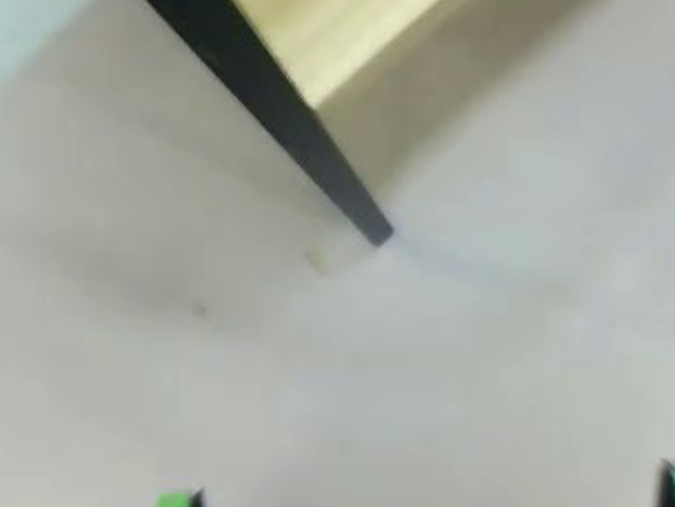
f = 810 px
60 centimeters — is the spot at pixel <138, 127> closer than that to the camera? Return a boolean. True
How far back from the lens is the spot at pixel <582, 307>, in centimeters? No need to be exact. 34 centimeters.
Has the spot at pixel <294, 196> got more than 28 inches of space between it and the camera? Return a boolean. False
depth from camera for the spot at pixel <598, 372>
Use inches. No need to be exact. 13 inches.
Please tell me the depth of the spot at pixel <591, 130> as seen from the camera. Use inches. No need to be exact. 14 inches.
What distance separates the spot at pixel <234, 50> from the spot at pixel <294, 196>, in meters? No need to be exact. 0.22 meters.
